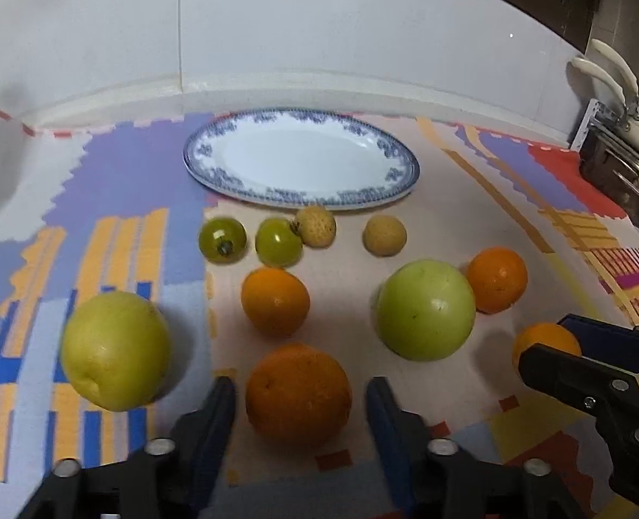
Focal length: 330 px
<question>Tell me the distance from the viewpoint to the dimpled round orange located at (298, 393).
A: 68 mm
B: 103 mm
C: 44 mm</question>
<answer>B</answer>
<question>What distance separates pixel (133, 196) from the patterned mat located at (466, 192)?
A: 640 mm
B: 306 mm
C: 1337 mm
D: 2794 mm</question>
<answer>B</answer>
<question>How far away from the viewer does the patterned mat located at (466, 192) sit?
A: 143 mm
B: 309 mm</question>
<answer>B</answer>
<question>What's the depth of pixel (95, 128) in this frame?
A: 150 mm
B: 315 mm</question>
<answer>B</answer>
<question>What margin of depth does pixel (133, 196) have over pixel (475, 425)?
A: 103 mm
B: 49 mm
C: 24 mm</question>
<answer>A</answer>
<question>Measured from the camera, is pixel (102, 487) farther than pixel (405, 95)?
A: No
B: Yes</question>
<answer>A</answer>
